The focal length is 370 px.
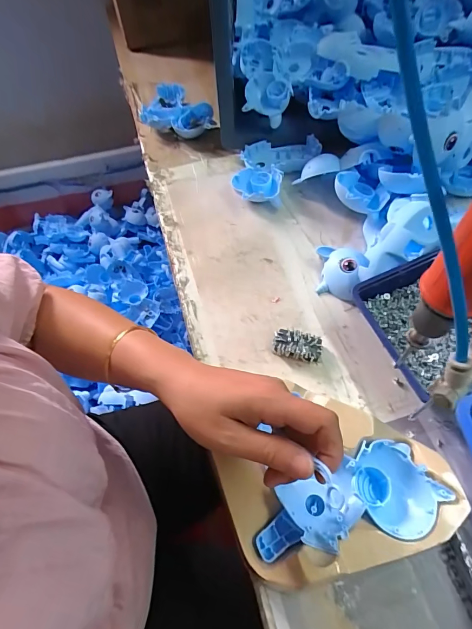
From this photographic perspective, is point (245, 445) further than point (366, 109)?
No

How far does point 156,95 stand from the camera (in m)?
0.716

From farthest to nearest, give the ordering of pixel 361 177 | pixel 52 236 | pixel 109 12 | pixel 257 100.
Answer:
pixel 52 236, pixel 109 12, pixel 257 100, pixel 361 177

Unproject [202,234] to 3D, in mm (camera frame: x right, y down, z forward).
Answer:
(-49, -115, 528)

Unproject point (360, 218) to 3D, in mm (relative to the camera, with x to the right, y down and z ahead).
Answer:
(176, -135, 520)

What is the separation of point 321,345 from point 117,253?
0.828m

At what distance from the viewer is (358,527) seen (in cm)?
28.6

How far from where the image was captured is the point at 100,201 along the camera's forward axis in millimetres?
1188

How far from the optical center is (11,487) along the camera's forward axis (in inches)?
7.73

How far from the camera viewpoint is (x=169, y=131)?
67.9 centimetres

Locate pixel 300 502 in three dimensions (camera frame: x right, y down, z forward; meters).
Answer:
(0.055, 0.161, 0.314)

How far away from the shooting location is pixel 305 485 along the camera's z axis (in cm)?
31.9

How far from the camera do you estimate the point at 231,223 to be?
0.534 metres

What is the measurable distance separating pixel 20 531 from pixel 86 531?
5.5 centimetres

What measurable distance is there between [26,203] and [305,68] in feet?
3.443

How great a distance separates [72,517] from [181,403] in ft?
0.308

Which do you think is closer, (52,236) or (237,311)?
(237,311)

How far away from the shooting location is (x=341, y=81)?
54.6 cm

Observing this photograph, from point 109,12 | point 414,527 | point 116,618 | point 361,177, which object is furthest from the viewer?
point 109,12

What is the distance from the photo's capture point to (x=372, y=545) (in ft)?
0.912

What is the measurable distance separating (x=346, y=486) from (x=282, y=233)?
33.5 centimetres

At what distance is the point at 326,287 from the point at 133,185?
3.043 feet

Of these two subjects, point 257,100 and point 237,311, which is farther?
point 257,100
